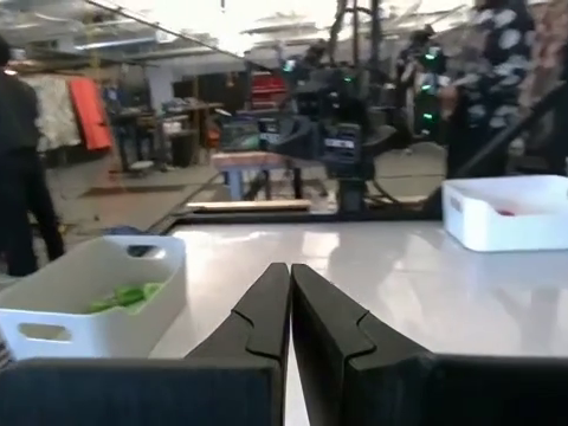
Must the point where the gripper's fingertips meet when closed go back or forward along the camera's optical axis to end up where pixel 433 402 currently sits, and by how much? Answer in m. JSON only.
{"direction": "back", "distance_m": 0.072}

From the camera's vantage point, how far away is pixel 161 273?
0.49 metres

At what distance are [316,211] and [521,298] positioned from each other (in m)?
0.39

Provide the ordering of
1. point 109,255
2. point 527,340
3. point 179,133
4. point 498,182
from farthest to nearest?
point 179,133 → point 498,182 → point 109,255 → point 527,340

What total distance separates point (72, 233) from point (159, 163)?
1728 mm

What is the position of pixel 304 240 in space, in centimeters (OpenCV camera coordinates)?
(3.5, 4.9, 67.6)

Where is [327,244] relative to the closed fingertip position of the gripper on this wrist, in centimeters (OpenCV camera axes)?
(6.9, 3.3, 54.3)

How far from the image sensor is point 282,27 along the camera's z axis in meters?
4.16

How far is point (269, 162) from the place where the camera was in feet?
6.03

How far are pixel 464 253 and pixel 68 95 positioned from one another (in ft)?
15.38

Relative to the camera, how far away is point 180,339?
41.0 cm

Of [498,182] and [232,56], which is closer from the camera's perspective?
[498,182]

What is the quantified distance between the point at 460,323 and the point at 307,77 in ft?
1.39

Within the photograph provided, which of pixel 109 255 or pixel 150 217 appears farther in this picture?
pixel 150 217

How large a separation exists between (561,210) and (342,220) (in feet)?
1.16

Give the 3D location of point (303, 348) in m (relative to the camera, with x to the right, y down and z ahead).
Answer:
(0.004, 0.030, 0.085)

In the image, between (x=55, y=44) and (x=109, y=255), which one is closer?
(x=109, y=255)

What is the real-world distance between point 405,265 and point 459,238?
0.414 ft

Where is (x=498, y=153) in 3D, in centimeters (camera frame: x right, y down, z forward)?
(37.6, -10.5, 69.8)

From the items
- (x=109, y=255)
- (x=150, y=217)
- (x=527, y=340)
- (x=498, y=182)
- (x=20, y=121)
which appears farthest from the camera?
(x=150, y=217)

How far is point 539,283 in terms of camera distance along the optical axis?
49.1 centimetres

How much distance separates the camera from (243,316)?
0.234 feet

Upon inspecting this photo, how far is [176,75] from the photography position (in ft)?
14.88

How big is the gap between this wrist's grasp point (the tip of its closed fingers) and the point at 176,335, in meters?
0.35

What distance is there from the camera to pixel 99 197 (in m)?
4.41

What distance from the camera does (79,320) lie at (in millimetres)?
314

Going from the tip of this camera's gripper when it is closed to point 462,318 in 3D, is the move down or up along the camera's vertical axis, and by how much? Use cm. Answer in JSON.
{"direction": "down", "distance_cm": 9.5}
